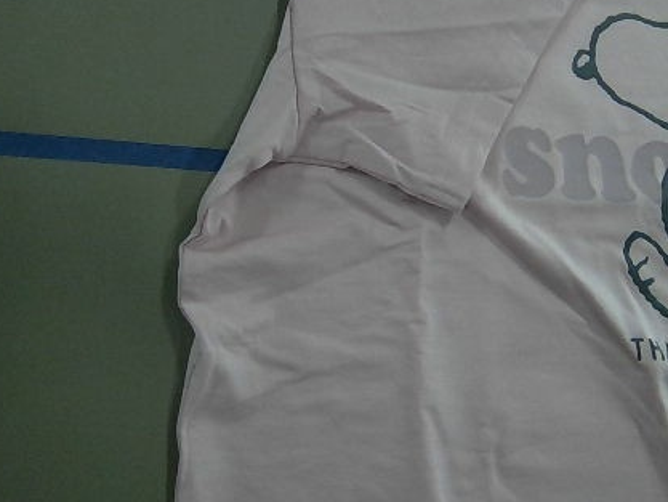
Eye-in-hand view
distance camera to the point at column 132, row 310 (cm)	29.8
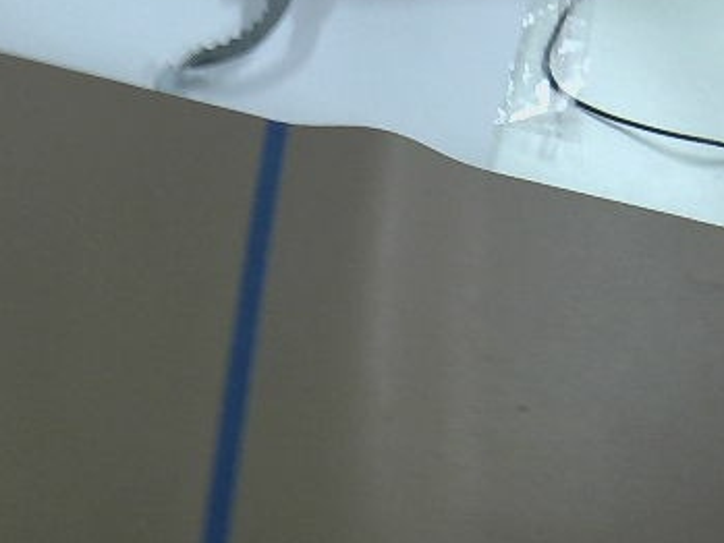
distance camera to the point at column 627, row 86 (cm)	65.2
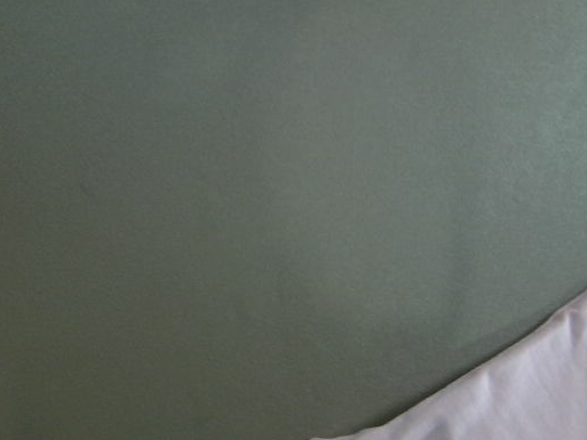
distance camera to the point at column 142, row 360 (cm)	16.4
